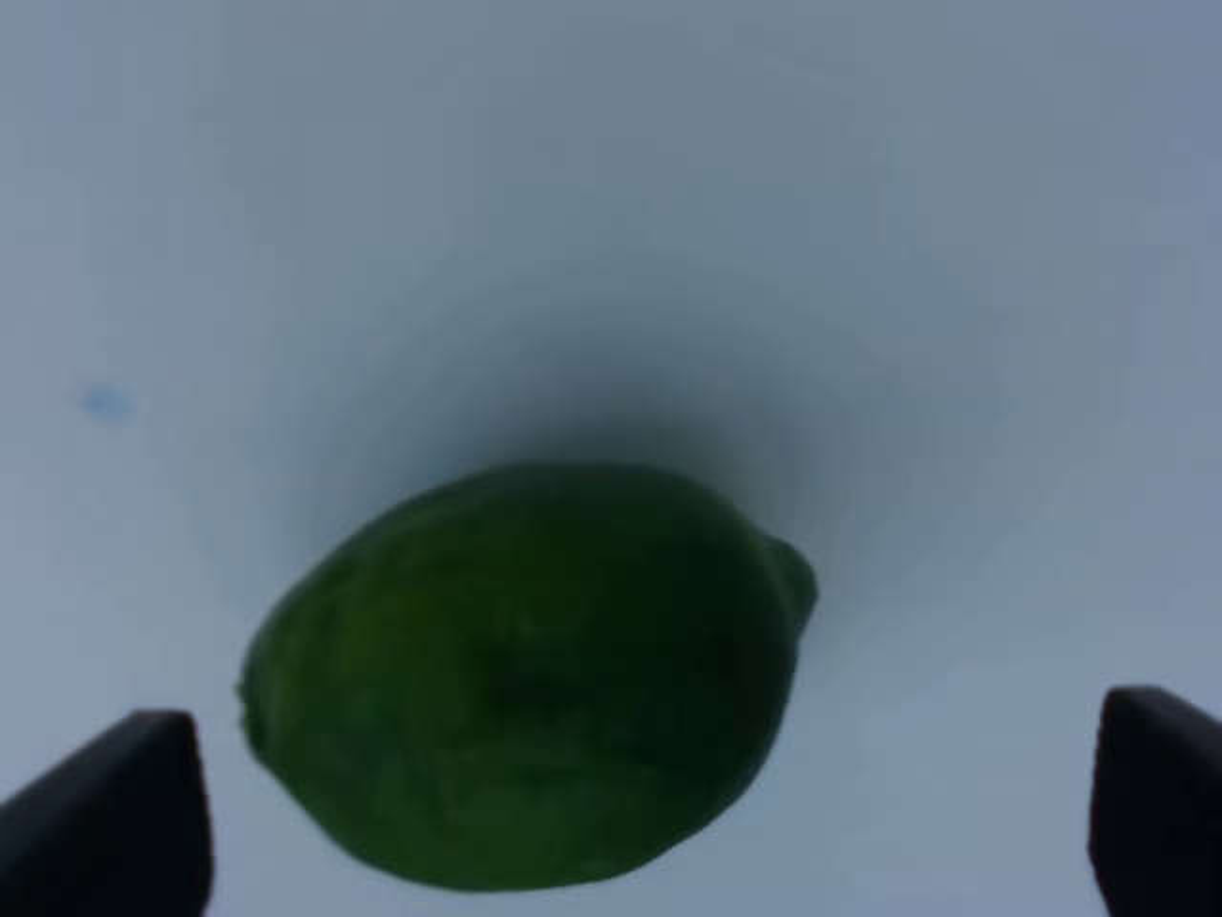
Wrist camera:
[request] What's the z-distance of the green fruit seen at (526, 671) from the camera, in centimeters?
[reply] 16.0 cm
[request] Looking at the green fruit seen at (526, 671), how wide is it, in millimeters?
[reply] 81 mm
